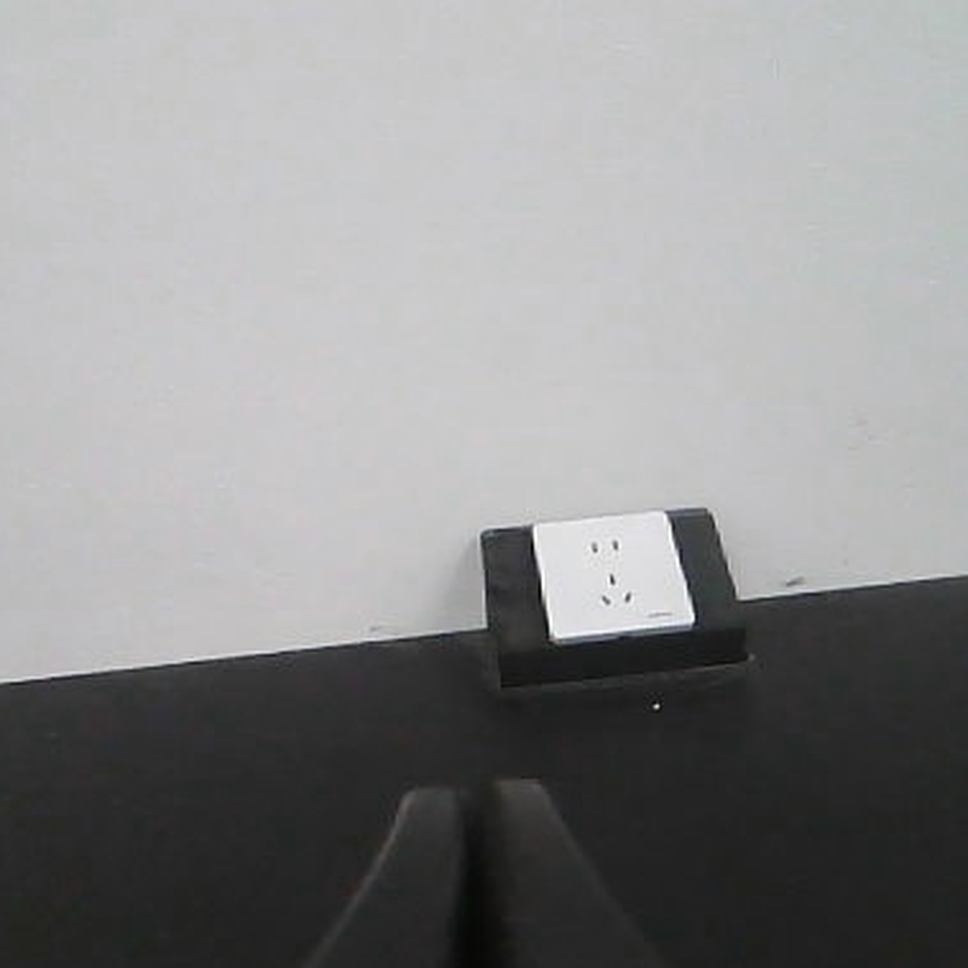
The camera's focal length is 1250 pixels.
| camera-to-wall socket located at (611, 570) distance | 0.763m |
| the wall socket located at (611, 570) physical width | 0.084m |
